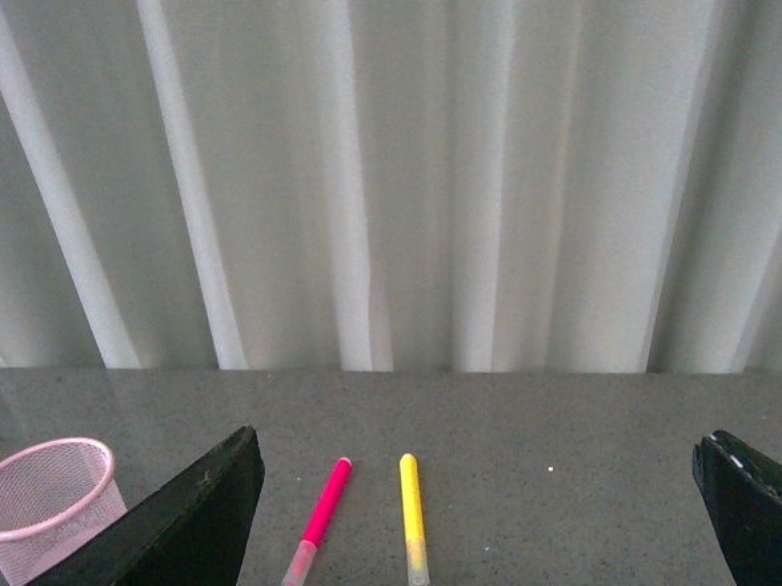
Wrist-cam up/down from the gripper's centerline toward the pink pen - down
forward reach from fingertips to the pink pen - 20.4 cm
left or right from the jaws to the pink pen - left
